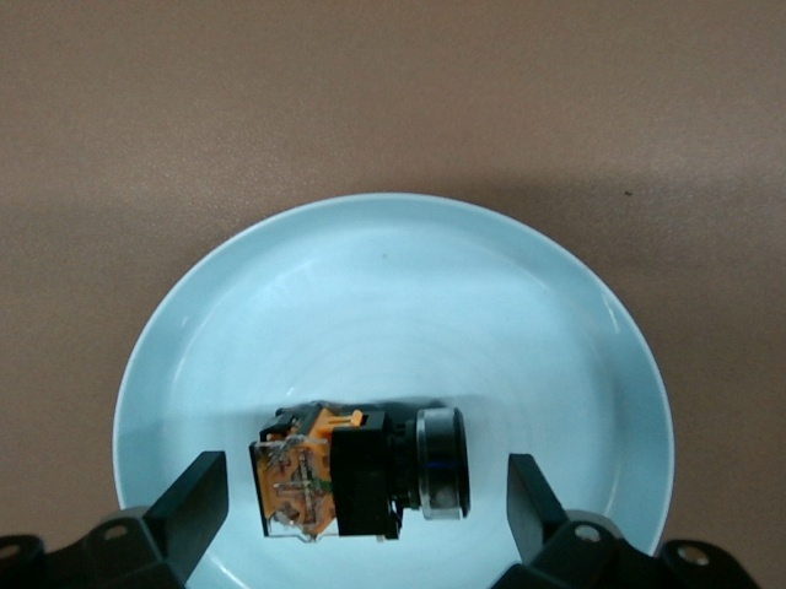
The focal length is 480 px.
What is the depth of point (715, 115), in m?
0.155
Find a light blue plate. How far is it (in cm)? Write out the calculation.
Pixel: (370, 297)
Edges: (120, 391), (663, 391)
Apparent size = 663 - 120 = 543 px
Actual size ≈ 17.4 cm
Depth = focal length · actual size / apparent size = 480 · 17.4 / 543 = 15.4 cm
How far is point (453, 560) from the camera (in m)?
0.180
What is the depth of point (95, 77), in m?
0.156
